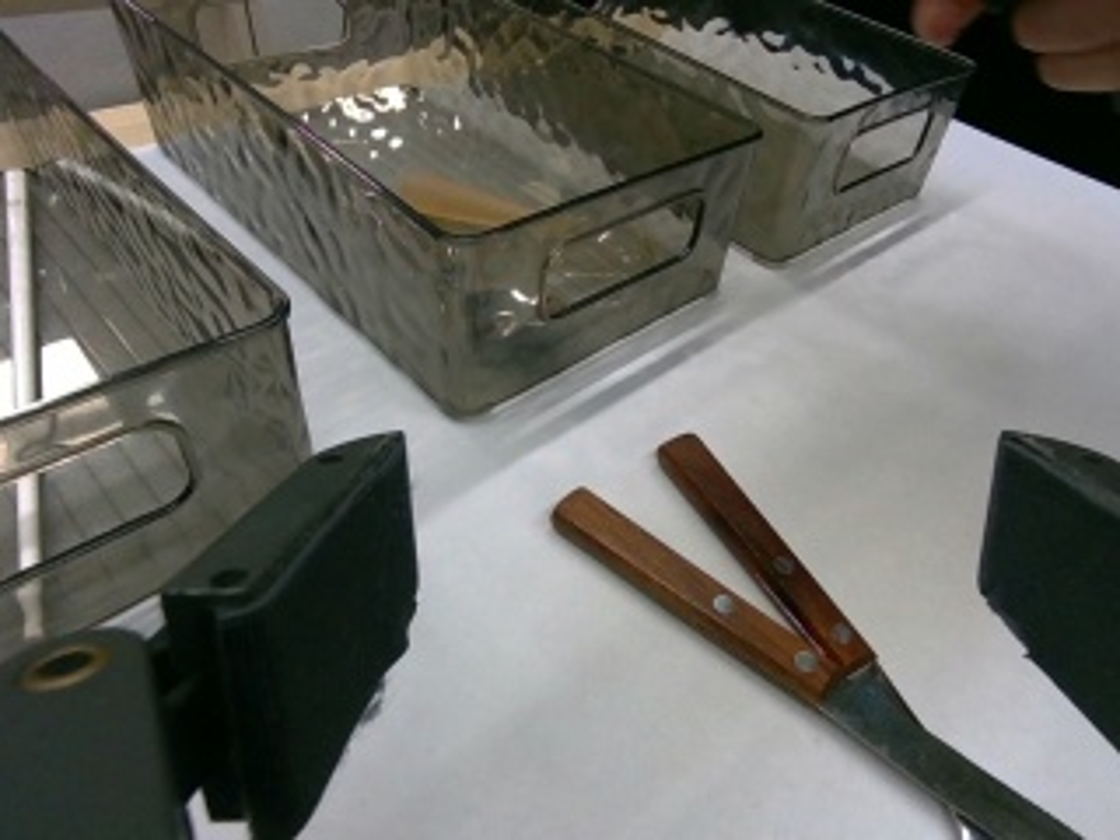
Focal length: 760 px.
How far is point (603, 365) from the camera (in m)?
0.306
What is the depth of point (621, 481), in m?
0.265
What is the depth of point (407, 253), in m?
0.240
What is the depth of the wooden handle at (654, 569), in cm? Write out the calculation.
Real size ≈ 9.5 cm
Edge pixels: (562, 504), (826, 689)
Apparent size = √((826 - 562)² + (689 - 504)²) = 322 px
Depth = focal length · real size / apparent size = 760 · 9.5 / 322 = 22.4 cm
